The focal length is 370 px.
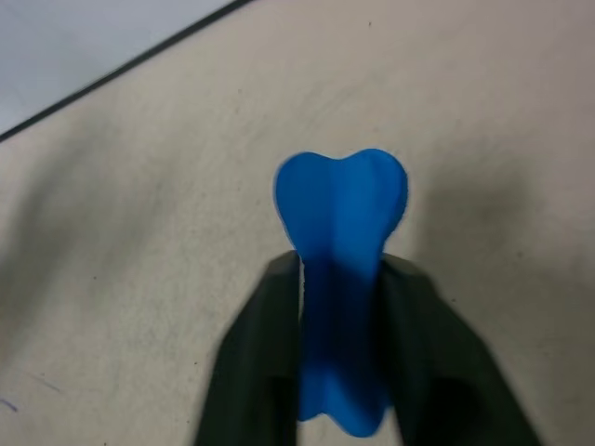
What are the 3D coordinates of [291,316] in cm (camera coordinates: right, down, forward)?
(0.0, 1.8, 7.1)

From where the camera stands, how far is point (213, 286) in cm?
18.9

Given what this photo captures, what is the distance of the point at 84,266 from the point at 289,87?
172 mm

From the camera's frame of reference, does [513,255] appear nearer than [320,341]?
No

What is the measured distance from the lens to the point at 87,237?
24.4 cm

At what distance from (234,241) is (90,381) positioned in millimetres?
115

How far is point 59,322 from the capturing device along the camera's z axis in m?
0.230

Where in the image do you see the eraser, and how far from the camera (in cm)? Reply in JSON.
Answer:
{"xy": [341, 241], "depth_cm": 9.0}

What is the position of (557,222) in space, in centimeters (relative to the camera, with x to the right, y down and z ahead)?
(9.0, 0.0, 12.3)

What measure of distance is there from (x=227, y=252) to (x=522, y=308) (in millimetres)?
131

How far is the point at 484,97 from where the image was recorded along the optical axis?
149 millimetres

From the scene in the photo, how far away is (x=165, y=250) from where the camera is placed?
0.686ft

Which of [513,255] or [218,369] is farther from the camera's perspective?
[513,255]

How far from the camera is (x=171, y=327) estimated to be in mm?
191

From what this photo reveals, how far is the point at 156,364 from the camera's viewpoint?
188mm

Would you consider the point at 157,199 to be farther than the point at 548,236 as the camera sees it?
Yes

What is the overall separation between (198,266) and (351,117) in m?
0.110

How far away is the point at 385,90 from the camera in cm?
17.4
